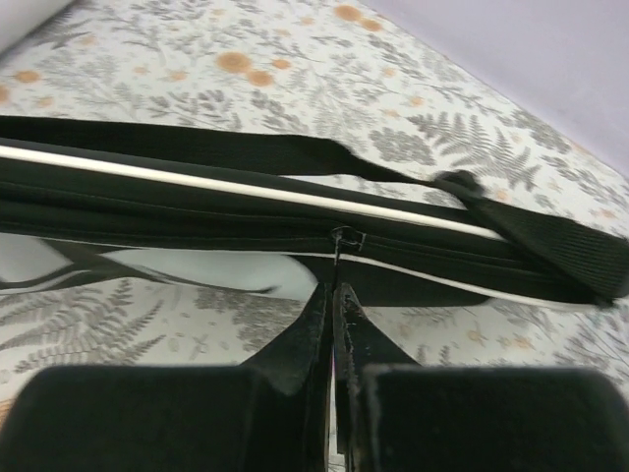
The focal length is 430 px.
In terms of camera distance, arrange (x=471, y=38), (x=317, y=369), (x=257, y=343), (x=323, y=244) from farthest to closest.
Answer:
(x=471, y=38) > (x=257, y=343) > (x=323, y=244) > (x=317, y=369)

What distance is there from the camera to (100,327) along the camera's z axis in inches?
12.17

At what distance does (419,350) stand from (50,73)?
17.98 inches

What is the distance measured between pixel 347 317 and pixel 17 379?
0.915 ft

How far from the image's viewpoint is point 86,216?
126 millimetres

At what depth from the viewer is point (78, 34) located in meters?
0.494

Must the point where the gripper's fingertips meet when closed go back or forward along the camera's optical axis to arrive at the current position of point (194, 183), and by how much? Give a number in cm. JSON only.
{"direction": "back", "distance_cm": 2.5}

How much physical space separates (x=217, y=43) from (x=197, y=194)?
456mm

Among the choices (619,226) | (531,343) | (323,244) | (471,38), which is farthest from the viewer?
(471,38)

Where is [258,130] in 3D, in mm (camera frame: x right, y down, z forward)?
(-56, -108, 440)

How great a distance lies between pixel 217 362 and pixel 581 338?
0.297 meters

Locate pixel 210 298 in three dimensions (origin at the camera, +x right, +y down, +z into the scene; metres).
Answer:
(-0.079, 0.048, 0.331)

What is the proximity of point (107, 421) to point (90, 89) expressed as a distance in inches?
19.44

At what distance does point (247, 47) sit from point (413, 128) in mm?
224

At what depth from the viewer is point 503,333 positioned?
0.340 m

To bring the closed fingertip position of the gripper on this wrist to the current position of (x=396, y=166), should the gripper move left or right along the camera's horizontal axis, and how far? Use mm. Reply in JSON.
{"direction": "right", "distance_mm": 78}

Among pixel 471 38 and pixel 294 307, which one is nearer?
pixel 294 307

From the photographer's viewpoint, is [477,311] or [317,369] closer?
[317,369]

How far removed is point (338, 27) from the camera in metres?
0.570

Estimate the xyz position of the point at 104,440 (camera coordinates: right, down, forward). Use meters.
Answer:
(-0.015, 0.015, 0.031)

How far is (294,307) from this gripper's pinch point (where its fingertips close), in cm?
19.0

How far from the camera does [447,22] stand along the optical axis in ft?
1.821

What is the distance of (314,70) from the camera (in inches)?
20.01

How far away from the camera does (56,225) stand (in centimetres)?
12.5

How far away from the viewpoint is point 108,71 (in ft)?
1.525

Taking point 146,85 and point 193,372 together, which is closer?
point 193,372

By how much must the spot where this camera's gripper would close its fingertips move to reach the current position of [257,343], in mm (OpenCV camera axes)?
(-48, 59, 166)
